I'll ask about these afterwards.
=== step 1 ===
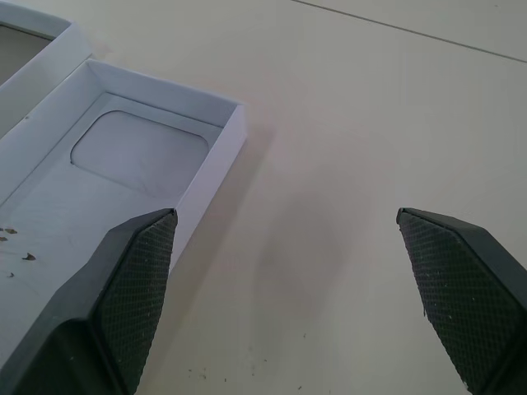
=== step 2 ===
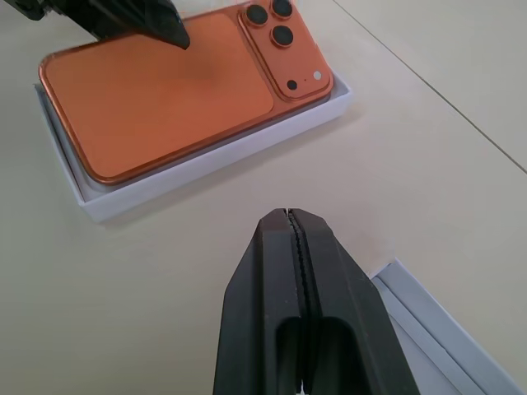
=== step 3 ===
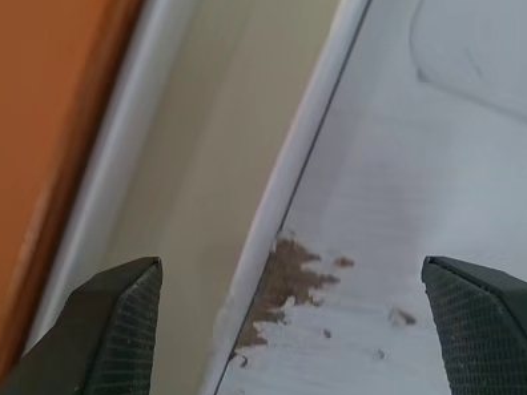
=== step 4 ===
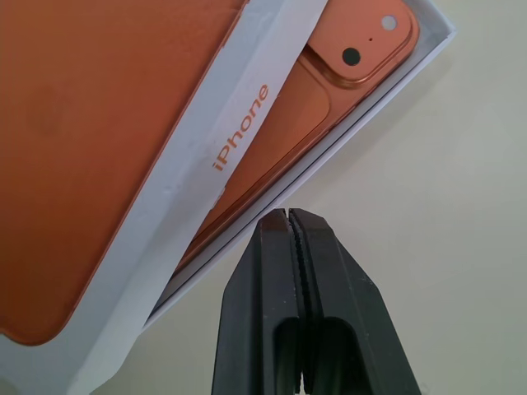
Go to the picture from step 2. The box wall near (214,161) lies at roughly 19.2 cm from the camera.
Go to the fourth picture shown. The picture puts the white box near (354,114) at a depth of 12.8 cm.
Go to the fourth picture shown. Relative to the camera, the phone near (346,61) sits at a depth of 11.9 cm.
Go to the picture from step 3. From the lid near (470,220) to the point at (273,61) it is 5.6 cm.
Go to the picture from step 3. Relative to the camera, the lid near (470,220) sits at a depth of 11.8 cm.
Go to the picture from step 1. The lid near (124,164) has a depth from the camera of 18.1 cm.
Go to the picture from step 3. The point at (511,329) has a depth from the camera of 7.1 cm.
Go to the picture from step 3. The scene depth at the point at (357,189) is 11.9 cm.
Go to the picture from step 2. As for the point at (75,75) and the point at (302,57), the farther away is the point at (302,57).
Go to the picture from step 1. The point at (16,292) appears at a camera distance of 14.7 cm.
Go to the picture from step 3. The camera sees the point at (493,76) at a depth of 11.6 cm.
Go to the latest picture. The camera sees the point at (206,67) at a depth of 8.5 cm.
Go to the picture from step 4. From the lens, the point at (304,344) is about 6.1 cm away.
